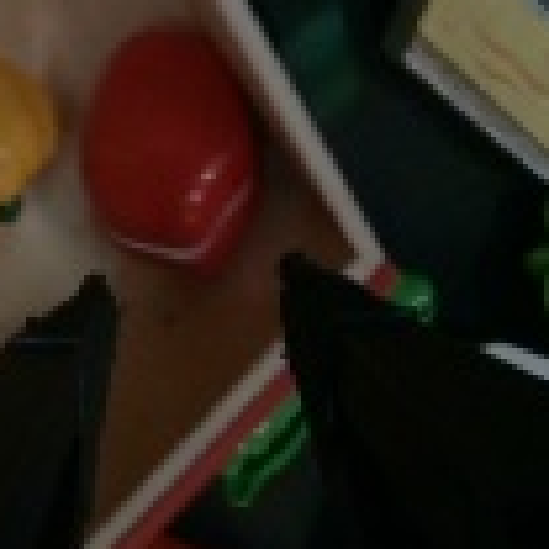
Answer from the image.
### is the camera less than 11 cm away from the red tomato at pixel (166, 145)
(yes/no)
No.

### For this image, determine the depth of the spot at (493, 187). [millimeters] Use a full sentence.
From the lens, the spot at (493, 187) is about 311 mm away.

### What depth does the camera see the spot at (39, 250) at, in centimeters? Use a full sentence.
The spot at (39, 250) appears at a camera distance of 27.1 cm.

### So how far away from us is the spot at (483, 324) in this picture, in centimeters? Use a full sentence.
The range from the camera to the spot at (483, 324) is 32.6 cm.

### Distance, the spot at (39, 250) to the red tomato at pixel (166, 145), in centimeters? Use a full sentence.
The direct distance between the spot at (39, 250) and the red tomato at pixel (166, 145) works out to 6.5 cm.

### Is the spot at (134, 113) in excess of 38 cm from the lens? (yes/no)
No.

